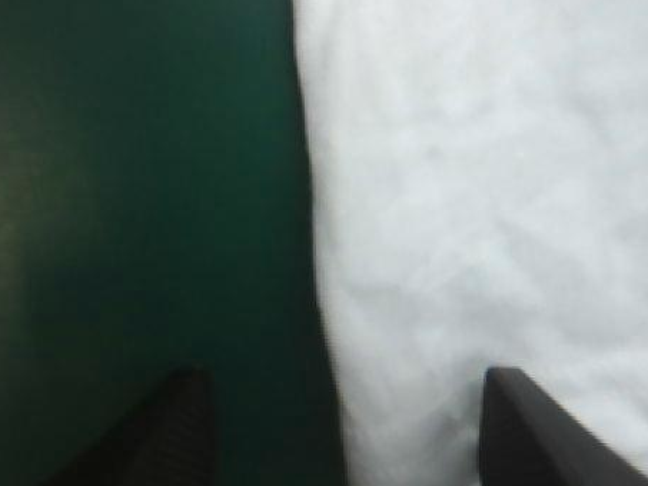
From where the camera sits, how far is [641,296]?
0.425 ft

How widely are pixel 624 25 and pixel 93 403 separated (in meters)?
0.11

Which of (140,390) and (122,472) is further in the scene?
(140,390)

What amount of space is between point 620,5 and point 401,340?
0.07 meters

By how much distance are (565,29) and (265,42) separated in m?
0.05

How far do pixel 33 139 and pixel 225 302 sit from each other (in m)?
0.04

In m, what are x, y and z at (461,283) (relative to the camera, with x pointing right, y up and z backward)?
(0.024, -0.007, -0.125)

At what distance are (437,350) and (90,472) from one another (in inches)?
2.56

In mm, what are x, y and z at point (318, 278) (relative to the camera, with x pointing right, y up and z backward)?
(-1, -6, -124)

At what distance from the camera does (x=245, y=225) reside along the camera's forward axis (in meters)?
0.12

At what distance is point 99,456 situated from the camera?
3.48 inches

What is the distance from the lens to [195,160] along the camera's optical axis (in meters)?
0.12

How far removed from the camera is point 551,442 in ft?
0.29

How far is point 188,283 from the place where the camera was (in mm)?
126

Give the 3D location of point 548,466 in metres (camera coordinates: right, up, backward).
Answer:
(0.028, -0.028, -0.087)

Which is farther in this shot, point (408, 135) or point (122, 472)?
point (408, 135)

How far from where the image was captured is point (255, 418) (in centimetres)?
13.5

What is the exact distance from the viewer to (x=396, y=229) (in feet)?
0.40

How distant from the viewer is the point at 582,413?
0.445 ft
